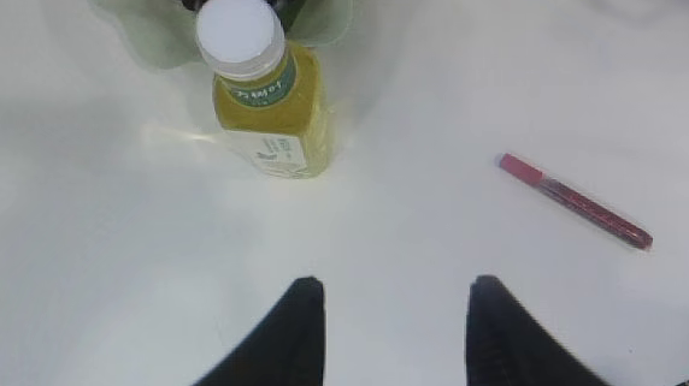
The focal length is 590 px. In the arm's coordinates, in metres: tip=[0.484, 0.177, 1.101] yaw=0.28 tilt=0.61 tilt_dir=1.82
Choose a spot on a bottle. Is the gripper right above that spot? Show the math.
Bottle: at (271, 112)
Spot straight below the gripper: (383, 308)
Offset right in the image ≈ -0.065 m
Offset up in the image ≈ 0.109 m
Image right, in the arm's axes = (cos(yaw), sin(yaw)) = (cos(0.28), sin(0.28)) = (0.961, 0.276)
Image up, in the arm's axes = (-sin(yaw), cos(yaw)) = (-0.276, 0.961)
Move = offset right * image right + offset up * image up = -0.065 * (0.961, 0.276) + 0.109 * (-0.276, 0.961) = (-0.093, 0.087) m
Goal = tip + move = (0.484, 0.177) + (-0.093, 0.087) = (0.391, 0.264) m
Distance to move = sqrt((-0.093)^2 + 0.087^2) = 0.127 m
Lined up (within 0.02 m)? 0.127 >= 0.02, so no
